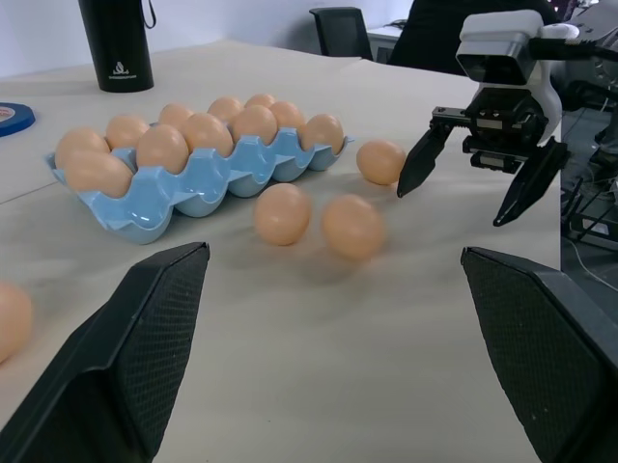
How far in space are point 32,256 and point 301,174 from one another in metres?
0.22

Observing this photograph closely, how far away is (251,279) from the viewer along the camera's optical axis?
0.24 metres

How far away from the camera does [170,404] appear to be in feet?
0.25

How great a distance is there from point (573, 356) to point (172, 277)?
0.07 m

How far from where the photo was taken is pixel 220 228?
280 mm

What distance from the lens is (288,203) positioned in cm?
25.0

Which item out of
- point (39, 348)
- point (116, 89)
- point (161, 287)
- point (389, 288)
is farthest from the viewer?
point (116, 89)

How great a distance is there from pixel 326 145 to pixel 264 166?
6.4 cm

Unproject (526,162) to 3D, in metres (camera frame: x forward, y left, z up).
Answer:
(0.267, -0.157, 0.051)

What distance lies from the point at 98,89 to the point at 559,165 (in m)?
0.60

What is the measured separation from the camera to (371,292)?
0.23 m

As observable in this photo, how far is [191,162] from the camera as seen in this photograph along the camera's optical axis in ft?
0.94

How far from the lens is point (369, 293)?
229 millimetres

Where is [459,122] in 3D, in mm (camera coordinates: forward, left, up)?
(298, -121, 89)

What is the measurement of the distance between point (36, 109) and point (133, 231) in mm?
374

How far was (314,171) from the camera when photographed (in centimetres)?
36.8

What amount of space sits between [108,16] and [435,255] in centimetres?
52.3

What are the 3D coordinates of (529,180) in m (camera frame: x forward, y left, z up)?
(0.252, -0.151, 0.036)

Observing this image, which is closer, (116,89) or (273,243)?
(273,243)

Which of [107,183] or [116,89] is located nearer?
[107,183]

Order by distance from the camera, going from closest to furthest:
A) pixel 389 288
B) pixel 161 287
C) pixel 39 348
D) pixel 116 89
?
pixel 161 287
pixel 39 348
pixel 389 288
pixel 116 89

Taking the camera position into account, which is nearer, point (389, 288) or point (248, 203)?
point (389, 288)

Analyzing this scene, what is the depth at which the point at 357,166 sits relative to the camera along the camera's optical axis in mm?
352
